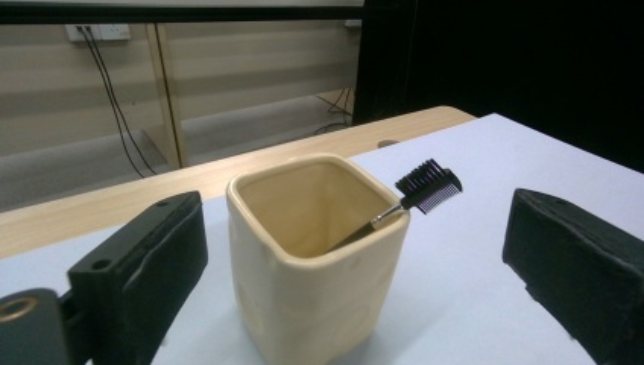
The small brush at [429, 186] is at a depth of 6.4 inches.
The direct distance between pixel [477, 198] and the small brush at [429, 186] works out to 10.0 inches.
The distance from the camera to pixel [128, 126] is 49.6 inches.
